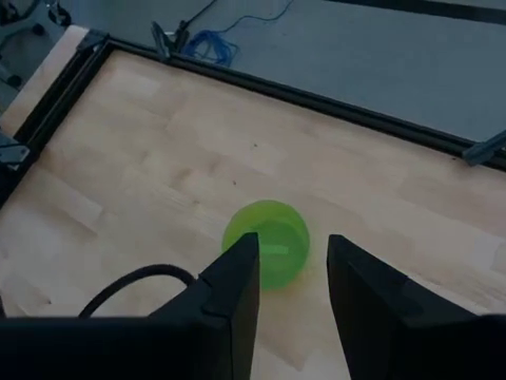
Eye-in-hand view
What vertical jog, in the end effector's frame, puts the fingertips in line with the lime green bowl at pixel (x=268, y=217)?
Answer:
15.8 centimetres down
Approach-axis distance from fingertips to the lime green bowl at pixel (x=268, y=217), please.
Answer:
~36.1 centimetres
